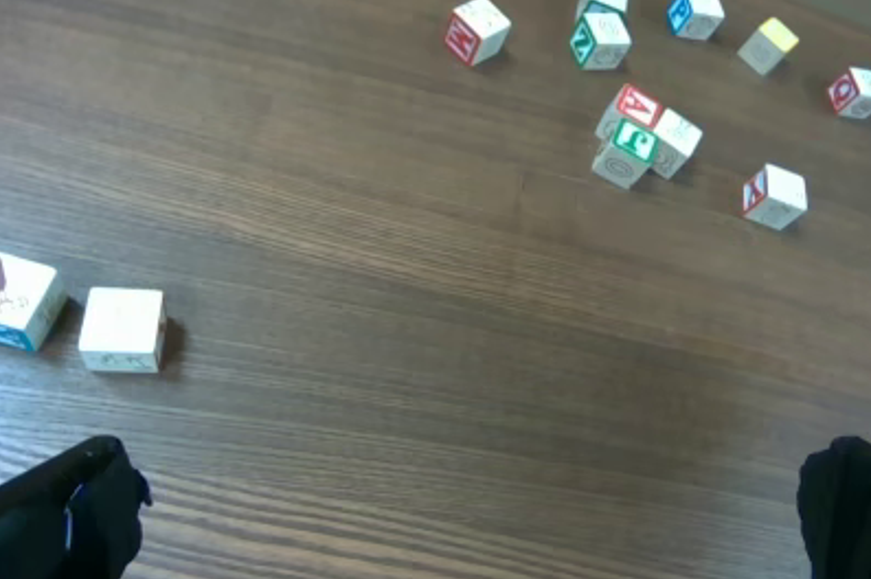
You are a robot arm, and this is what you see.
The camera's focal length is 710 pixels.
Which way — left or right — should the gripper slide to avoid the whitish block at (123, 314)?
right
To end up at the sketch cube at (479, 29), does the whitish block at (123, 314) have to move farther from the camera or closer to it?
farther
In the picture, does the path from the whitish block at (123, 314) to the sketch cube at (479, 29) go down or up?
up
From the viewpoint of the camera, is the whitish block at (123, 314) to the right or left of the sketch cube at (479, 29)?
left
